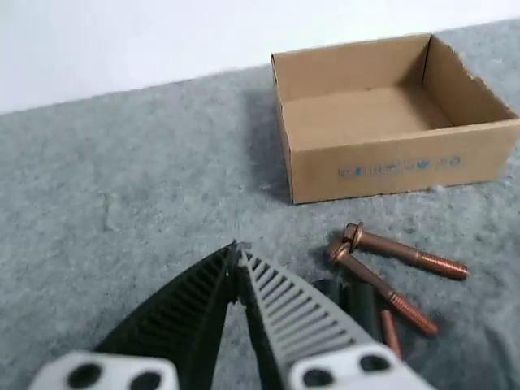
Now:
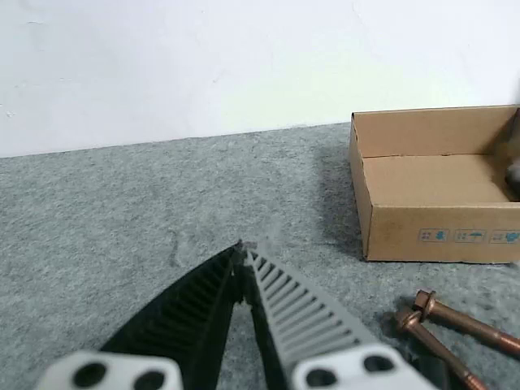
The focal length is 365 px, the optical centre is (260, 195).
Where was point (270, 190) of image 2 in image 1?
[203, 140]
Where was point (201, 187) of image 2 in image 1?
[131, 144]
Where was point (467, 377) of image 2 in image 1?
[392, 296]
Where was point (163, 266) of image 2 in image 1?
[96, 231]
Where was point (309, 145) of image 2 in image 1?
[241, 89]
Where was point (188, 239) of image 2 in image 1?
[120, 200]
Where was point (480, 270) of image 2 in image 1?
[404, 197]
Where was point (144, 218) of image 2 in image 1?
[71, 183]
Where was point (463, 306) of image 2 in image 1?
[389, 232]
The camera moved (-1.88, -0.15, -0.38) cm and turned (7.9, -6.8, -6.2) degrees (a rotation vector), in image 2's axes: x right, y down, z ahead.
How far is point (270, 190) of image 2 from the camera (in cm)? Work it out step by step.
Same point in image 1: (203, 140)
Lens distortion: small
Corrected for the turn = (203, 140) rotated by (-7.9, 6.8, 6.2) degrees = (251, 188)
Parallax in x = 251 - 270 = -19 px
Pixels from centre = 251 - 260 = -9 px
Depth = (focal length * move right - pixels from centre * move ahead) / parallax = (365 * (-1.88) - (-9) * (-0.38)) / (-19) = (-686.2 - 3.42) / (-19) = -689.62 / (-19) = 36.3 cm
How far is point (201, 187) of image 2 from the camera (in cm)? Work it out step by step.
Same point in image 1: (131, 144)
Lens distortion: small
Corrected for the turn = (131, 144) rotated by (-7.9, 6.8, 6.2) degrees = (182, 185)
Parallax in x = 182 - 201 = -19 px
Pixels from centre = 182 - 260 = -78 px
Depth = (focal length * move right - pixels from centre * move ahead) / parallax = (365 * (-1.88) - (-78) * (-0.38)) / (-19) = (-686.2 - 29.64) / (-19) = -715.84 / (-19) = 37.7 cm
